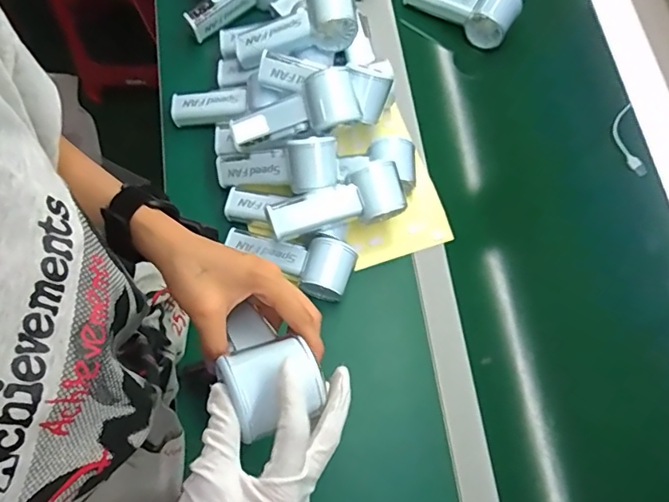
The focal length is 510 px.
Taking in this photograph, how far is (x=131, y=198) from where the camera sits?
0.352 m

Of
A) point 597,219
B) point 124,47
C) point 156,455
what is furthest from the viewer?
point 124,47

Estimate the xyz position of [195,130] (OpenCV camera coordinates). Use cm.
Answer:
(-18.3, -15.6, 67.1)

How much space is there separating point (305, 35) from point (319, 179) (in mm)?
193

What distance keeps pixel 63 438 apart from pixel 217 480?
8.4 cm

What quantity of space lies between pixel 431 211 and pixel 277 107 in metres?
0.225

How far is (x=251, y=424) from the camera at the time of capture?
0.297 metres

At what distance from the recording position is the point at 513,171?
93.6 cm

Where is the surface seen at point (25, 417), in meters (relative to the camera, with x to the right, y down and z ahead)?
(-0.142, 0.076, 0.217)

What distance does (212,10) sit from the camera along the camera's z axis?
707 mm

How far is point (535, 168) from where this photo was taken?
903mm

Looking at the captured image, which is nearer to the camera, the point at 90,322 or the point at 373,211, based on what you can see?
the point at 90,322

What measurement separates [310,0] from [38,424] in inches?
22.11

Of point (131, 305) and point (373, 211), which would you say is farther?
point (373, 211)

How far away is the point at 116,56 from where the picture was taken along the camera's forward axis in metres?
1.400

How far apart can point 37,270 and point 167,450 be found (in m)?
0.312

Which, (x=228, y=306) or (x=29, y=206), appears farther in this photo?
(x=228, y=306)

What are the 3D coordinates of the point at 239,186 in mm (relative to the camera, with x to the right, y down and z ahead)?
(-118, -77, 622)

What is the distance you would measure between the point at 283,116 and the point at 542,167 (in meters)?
0.501

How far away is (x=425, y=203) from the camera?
65.0cm

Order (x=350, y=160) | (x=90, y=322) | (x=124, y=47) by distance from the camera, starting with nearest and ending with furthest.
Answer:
(x=90, y=322) → (x=350, y=160) → (x=124, y=47)

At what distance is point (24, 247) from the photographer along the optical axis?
9.19 inches

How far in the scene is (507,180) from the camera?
0.950 metres
